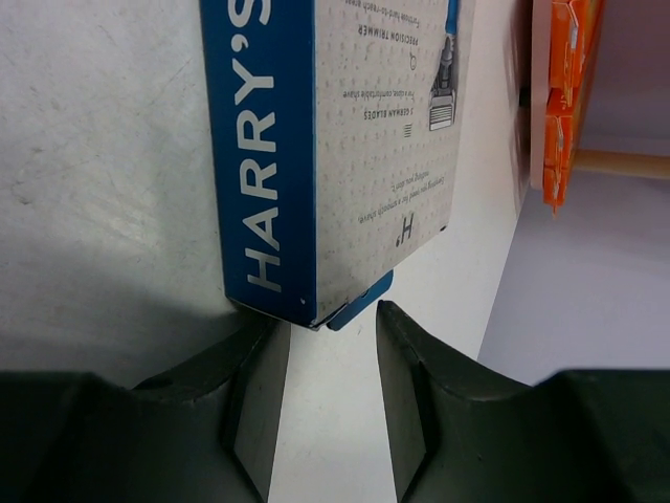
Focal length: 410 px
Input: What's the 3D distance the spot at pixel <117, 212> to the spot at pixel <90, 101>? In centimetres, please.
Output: The distance is about 2.4 centimetres.
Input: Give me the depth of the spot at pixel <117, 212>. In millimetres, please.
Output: Maybe 93 millimetres.
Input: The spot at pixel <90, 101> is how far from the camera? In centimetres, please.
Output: It's 8.3 centimetres away.
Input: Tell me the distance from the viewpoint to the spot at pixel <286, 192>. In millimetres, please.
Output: I'd say 100 millimetres.
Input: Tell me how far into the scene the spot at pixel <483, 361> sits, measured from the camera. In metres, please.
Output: Roughly 0.613 metres.
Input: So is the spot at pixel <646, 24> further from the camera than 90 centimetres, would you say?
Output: no
